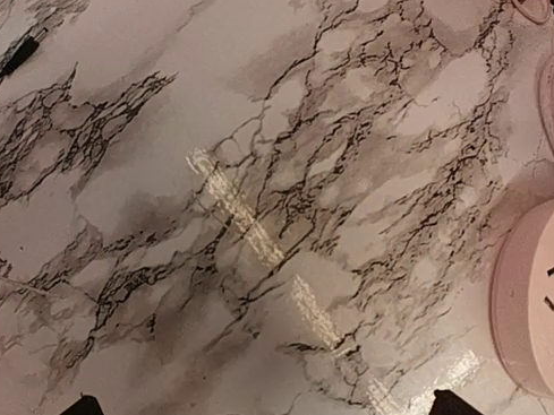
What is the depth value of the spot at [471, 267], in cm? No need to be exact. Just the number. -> 16
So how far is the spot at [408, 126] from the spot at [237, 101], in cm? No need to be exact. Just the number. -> 8
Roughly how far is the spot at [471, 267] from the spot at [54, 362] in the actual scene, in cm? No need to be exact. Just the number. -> 20
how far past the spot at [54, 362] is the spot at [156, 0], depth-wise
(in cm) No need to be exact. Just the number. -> 4
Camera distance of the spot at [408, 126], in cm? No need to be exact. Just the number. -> 17
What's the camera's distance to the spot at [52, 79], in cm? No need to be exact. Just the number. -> 17
